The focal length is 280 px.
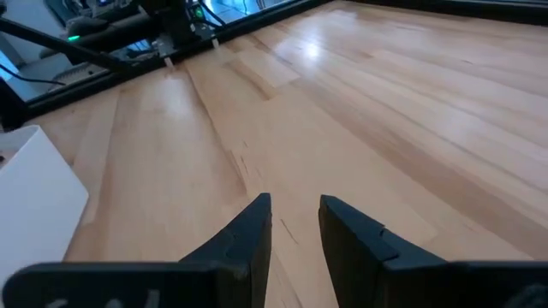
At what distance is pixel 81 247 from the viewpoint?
0.768ft

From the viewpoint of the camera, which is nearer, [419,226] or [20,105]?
[419,226]

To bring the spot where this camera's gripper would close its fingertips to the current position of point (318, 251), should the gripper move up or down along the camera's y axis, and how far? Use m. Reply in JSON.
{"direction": "down", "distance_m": 0.042}

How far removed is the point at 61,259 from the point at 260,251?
23.5 centimetres

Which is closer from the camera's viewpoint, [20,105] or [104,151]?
[104,151]

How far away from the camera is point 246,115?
337 mm

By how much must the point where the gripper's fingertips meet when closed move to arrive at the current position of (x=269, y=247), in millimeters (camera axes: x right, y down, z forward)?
(-11, 11, -18)

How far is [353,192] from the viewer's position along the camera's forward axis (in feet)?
0.681

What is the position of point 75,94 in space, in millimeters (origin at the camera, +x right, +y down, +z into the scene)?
(-395, -125, 554)

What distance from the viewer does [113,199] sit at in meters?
0.275

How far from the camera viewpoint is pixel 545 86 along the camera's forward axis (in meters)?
0.245

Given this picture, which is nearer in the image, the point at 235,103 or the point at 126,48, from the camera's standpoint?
the point at 235,103

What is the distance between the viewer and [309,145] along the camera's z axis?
0.264 meters

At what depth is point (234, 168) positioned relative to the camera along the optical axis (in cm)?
26.5

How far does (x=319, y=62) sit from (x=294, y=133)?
174 millimetres

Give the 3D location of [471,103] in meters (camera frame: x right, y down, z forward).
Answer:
(0.183, -0.049, 0.252)

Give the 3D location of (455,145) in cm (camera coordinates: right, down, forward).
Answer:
(14.5, -0.9, 21.8)

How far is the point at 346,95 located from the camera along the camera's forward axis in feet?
1.034

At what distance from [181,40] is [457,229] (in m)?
0.598

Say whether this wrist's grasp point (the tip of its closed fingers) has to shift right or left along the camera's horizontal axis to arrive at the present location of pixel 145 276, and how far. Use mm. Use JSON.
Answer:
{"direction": "left", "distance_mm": 26}

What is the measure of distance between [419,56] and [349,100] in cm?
12.1

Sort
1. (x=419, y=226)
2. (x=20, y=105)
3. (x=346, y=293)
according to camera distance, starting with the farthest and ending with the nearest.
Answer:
(x=20, y=105), (x=419, y=226), (x=346, y=293)

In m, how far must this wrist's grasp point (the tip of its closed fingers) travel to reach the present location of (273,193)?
0.119

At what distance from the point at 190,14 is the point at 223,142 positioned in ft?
1.375

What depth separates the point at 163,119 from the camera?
390 mm

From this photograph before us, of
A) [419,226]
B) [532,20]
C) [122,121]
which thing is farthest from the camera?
[122,121]

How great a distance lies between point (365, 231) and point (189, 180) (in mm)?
222
